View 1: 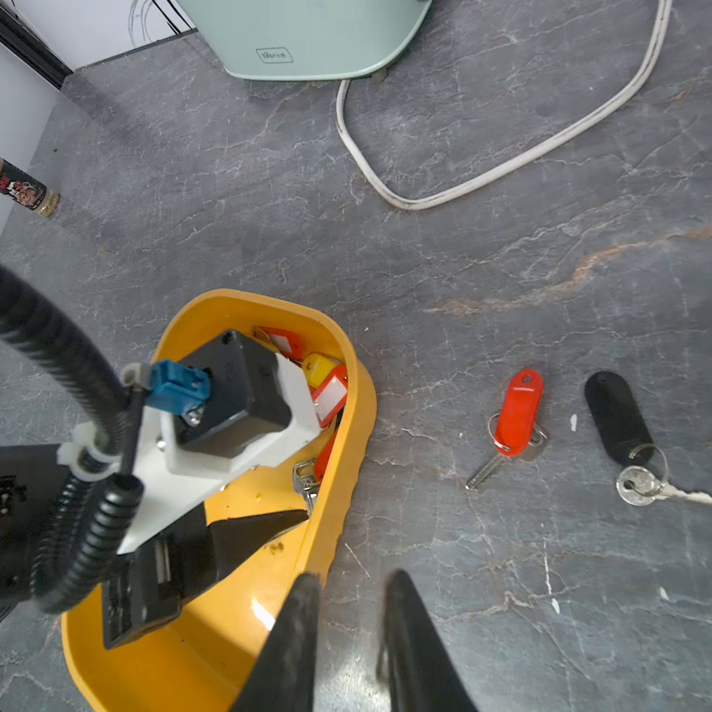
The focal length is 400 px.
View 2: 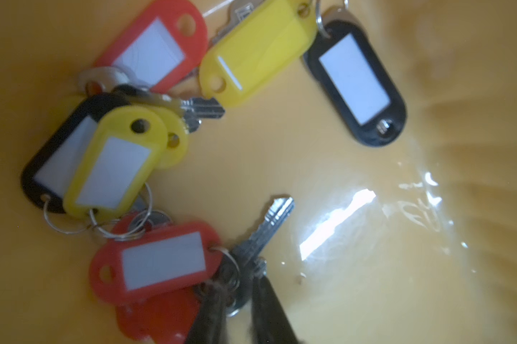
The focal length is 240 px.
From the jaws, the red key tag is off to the left as seen in the photo.
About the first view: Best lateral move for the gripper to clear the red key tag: left.
